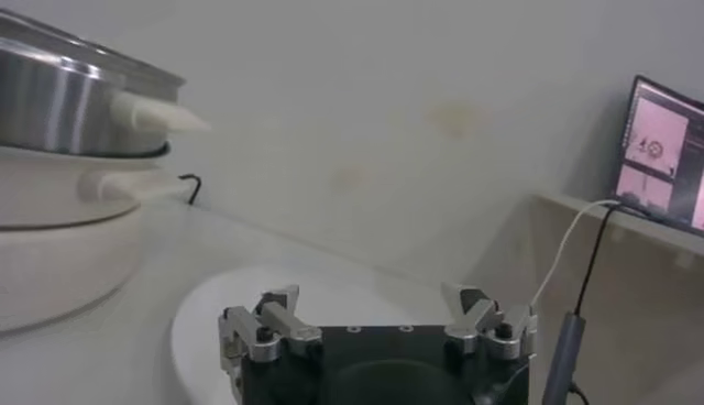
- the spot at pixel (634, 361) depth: 75 centimeters.
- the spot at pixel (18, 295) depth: 26 centimeters.
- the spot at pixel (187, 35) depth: 62 centimeters.
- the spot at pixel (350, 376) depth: 13 centimeters.
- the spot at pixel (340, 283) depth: 54 centimeters.
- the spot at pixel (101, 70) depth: 25 centimeters.
